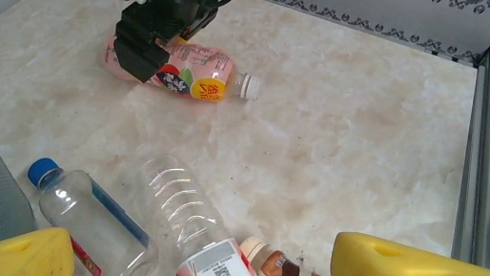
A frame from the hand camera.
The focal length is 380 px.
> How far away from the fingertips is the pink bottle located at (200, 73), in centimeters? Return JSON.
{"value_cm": 37}
